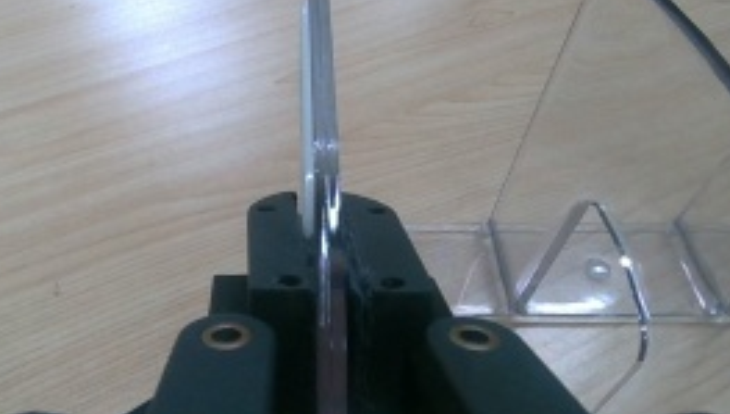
For this image, determine the depth of point (334, 268). [cm]
9.0 cm
Distance, point (137, 332) to point (362, 26), in cm?
23.0 cm
What's farther from the viewpoint: point (45, 309) or point (198, 20)?
point (198, 20)
Please tell me the depth of point (362, 26) as seen from the camera. [cm]
36.8 cm
From the viewpoint of this shot, is point (681, 332) under 36 cm away? True or false?
true
What's the depth of point (137, 332) in this frame, in cm?
22.0 cm
Distance of point (181, 123) from the lens, in cm?
30.1 cm
